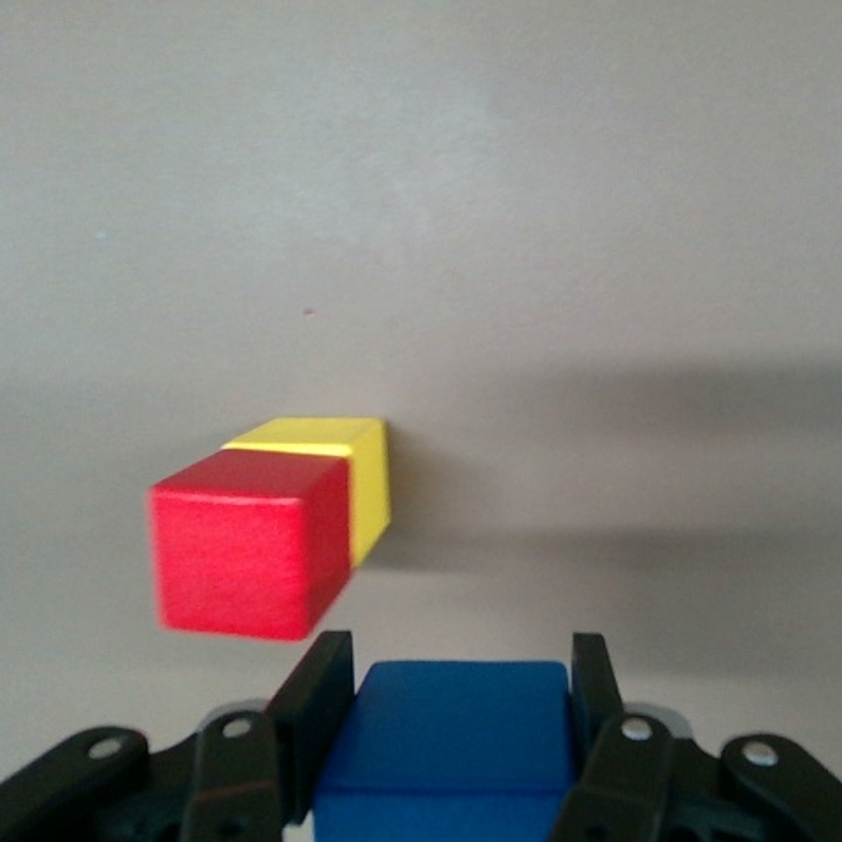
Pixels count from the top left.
> gripper aperture needed for the red block at pixel column 249, row 525? [cm] Just the number.
6.2
> Which is the closer of the two, the yellow block at pixel column 355, row 439 or the red block at pixel column 249, row 525?
red block
> How far is the blue block at pixel column 453, row 749 from me, looking through this camera? [cm] Just the number.
12.9
